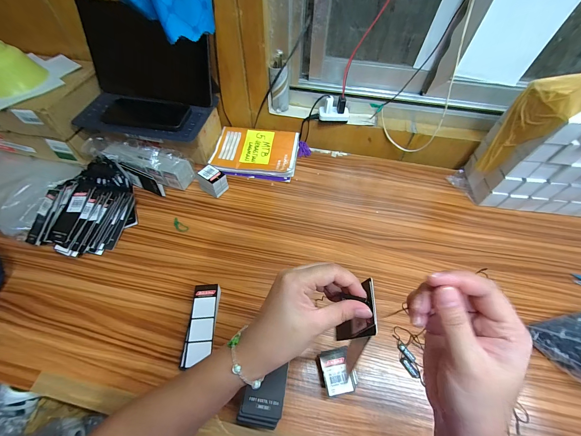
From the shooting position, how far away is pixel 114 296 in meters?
0.43

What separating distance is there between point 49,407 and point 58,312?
143 mm

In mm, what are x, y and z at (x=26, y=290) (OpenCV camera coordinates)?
(-462, 127, 433)

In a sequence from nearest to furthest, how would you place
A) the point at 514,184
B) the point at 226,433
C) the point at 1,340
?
1. the point at 226,433
2. the point at 1,340
3. the point at 514,184

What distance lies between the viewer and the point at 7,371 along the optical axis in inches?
14.51

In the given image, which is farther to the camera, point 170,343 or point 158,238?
point 158,238

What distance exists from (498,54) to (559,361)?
22.32 inches

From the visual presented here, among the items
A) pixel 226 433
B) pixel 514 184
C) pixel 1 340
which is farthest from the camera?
pixel 514 184

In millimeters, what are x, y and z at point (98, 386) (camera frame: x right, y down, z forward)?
(-282, 248, 364)

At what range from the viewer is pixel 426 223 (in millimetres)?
533

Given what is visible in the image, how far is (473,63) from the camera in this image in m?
0.52

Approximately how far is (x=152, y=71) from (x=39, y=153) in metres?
0.33

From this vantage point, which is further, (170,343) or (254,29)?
(254,29)

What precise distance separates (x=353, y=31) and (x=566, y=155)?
46.4 cm

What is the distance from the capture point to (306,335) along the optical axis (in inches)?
8.29

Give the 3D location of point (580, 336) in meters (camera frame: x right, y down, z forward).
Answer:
(0.450, 0.183, 0.383)

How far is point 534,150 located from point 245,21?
1.900ft

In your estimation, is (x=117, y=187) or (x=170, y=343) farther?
(x=117, y=187)

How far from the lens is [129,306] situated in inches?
16.51

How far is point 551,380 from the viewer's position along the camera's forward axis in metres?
0.37

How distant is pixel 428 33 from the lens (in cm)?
50.8

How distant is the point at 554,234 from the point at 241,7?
776 millimetres

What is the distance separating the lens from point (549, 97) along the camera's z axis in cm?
41.0
